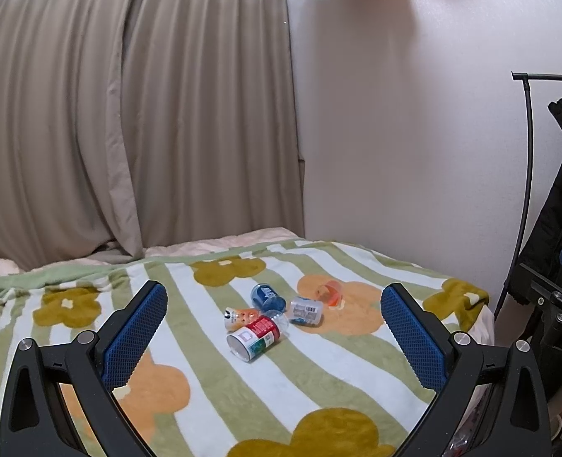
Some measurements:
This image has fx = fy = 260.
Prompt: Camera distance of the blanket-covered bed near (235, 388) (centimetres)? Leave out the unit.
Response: 38.6

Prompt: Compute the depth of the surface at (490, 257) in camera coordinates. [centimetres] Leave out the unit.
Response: 66.6

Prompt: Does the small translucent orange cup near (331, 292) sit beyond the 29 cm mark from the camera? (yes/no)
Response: yes

